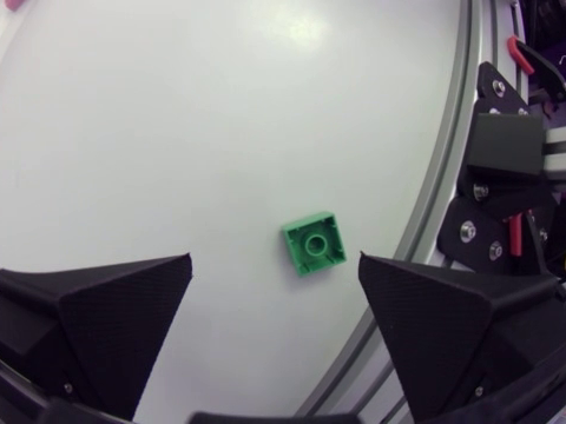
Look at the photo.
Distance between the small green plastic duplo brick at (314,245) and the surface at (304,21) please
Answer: approx 16.5 cm
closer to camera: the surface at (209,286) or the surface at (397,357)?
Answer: The surface at (397,357) sits closer.
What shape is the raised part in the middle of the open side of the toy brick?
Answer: It is a round, hollow tube.
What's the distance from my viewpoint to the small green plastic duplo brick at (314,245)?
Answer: Looks like 17.2 cm.
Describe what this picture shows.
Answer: A gripper with two black fingers is held over a white table with a green toy brick lying upside down on it, and a metal rail with black brackets runs along the right side.
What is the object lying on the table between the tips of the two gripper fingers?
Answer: A green toy building brick
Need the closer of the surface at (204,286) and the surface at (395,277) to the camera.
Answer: The nearer one is the surface at (395,277).
